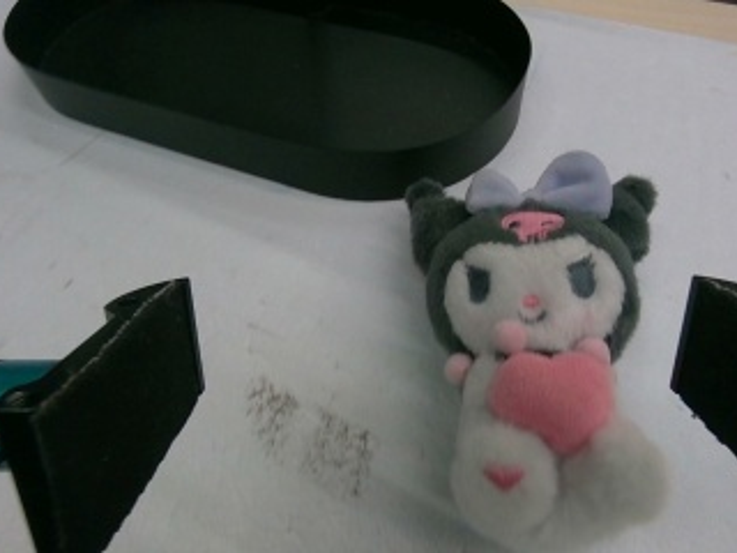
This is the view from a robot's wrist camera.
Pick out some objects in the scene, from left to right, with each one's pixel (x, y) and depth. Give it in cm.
black oval tray: [355, 100]; 27.0 cm
plush toy: [535, 298]; 13.9 cm

